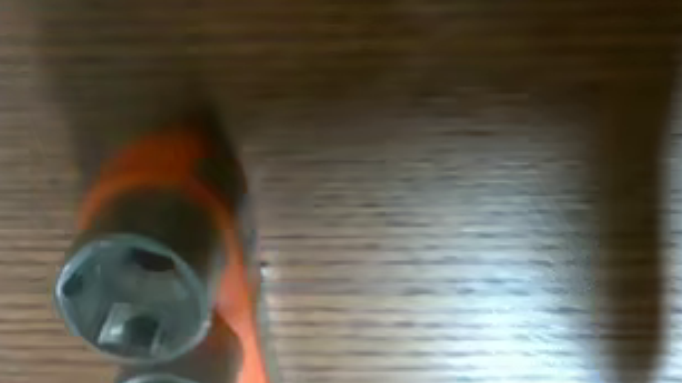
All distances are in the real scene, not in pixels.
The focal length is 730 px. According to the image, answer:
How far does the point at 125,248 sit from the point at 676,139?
6.2 cm

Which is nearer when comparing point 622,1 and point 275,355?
point 622,1

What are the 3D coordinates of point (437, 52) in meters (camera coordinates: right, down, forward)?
(0.010, -0.015, 0.080)

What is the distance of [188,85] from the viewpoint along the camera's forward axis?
0.269ft

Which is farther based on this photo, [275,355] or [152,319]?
[275,355]

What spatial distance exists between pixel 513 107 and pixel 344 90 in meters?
0.02

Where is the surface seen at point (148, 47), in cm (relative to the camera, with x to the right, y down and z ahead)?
(-2.2, -1.6, 8.0)

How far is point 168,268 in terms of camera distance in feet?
0.23

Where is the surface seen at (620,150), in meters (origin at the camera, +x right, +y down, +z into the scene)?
(0.032, -0.005, 0.085)

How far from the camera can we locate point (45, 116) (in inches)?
3.32

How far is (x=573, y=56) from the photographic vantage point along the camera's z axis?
0.08 meters

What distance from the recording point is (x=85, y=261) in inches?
2.71

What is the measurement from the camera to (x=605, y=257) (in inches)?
3.64

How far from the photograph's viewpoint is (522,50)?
7.9 cm

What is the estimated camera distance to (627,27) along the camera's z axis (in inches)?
3.07

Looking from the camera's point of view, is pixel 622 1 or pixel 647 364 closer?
pixel 622 1

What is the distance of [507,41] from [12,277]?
0.07 metres

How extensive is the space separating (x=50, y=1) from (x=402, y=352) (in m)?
0.06

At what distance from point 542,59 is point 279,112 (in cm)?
3.0

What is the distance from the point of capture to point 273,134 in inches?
3.34
